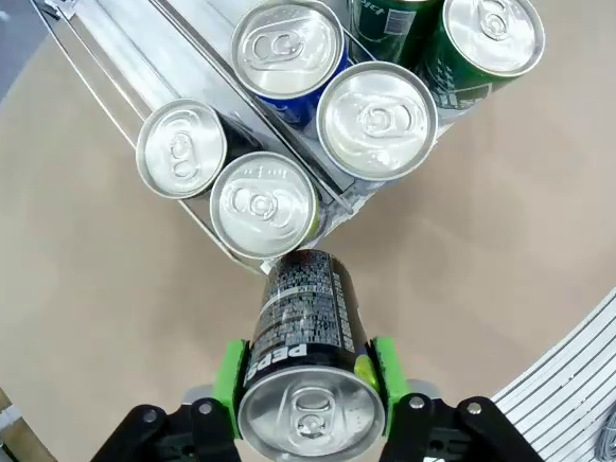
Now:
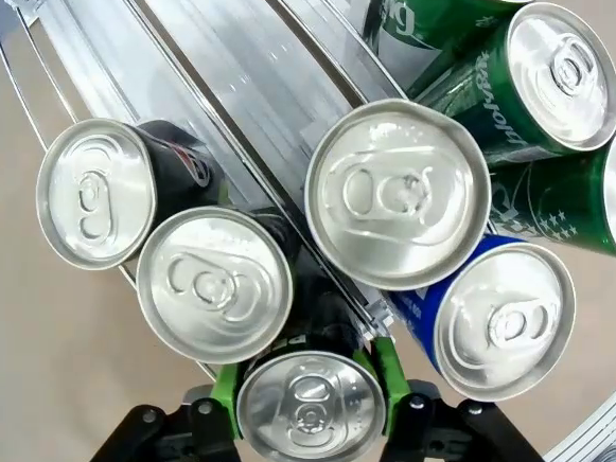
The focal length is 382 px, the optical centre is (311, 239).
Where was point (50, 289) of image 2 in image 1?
[96, 214]
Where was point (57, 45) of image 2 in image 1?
[93, 30]
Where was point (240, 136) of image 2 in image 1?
[233, 72]
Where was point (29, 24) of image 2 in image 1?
[69, 19]
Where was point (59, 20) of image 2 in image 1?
[94, 14]
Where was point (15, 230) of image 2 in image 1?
[67, 173]
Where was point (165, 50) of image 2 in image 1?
[175, 22]
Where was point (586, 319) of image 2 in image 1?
[561, 206]
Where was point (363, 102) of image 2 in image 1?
hidden
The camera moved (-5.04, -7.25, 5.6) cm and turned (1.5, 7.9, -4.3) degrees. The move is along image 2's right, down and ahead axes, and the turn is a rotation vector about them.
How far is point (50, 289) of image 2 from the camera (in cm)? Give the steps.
Match in image 1: (96, 214)
Lens distortion: too large to triangulate
Depth by eye ≈ 24.7 cm
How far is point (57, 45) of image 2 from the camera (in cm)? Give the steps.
Match in image 1: (93, 30)
Lens distortion: too large to triangulate
Depth by eye ≈ 21.9 cm
